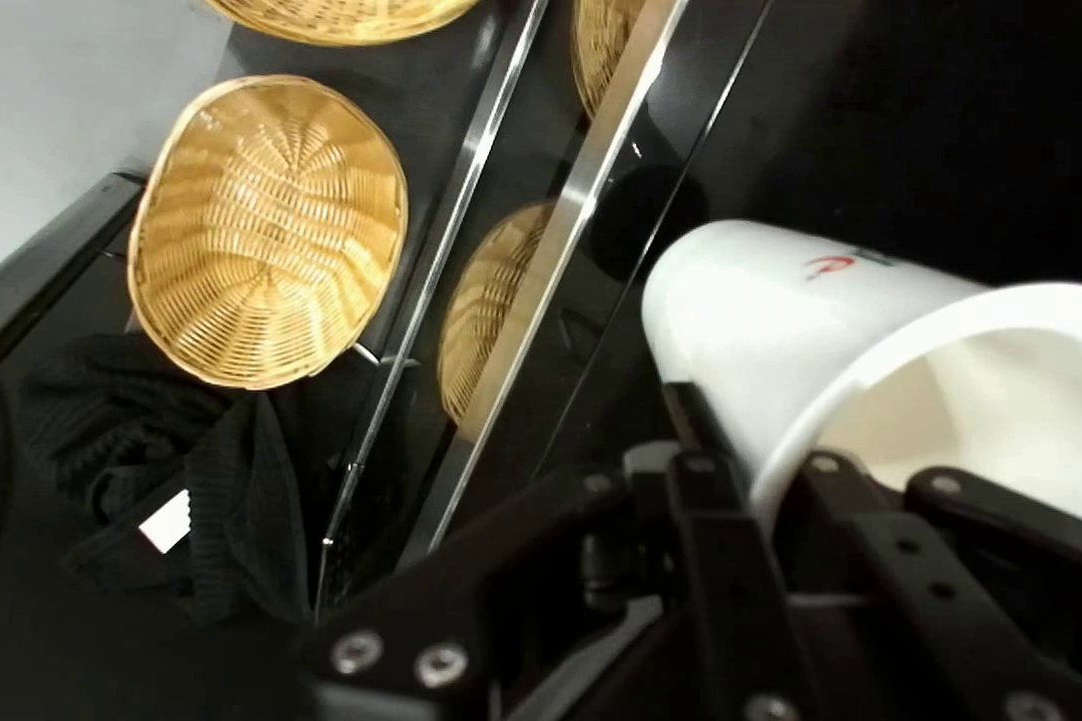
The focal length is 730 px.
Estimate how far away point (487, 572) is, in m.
0.098
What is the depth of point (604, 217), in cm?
27.6
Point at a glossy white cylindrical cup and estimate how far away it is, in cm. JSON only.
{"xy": [1019, 419], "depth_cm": 16.9}
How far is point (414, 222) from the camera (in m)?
0.552
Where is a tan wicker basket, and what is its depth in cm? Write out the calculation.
Location: (481, 301)
Edges: (442, 398), (519, 210)
Size in the image = sqrt((519 - 442)^2 + (398 - 210)^2) = 203 px
Physical size: about 15.6 cm
Distance = focal length * physical size / size in the image = 730 * 15.6 / 203 = 56.1 cm
